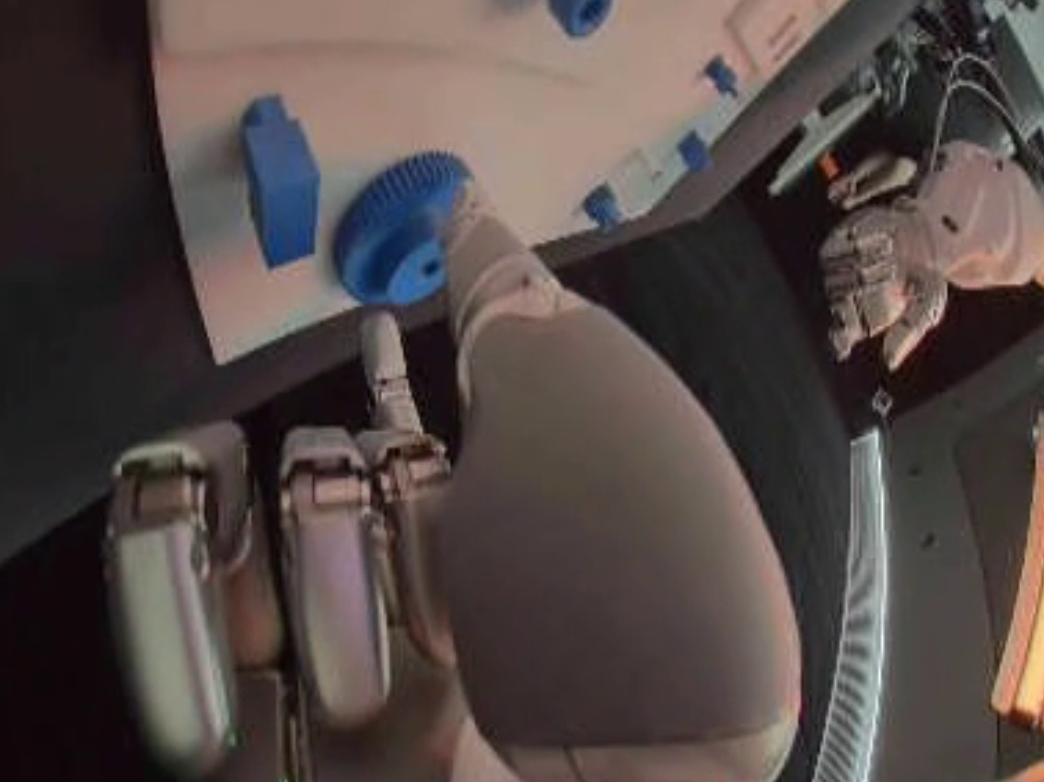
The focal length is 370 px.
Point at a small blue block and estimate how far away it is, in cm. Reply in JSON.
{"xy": [283, 178], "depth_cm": 6.0}
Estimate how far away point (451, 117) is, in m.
0.101
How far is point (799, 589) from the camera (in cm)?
96.9
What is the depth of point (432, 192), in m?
0.113
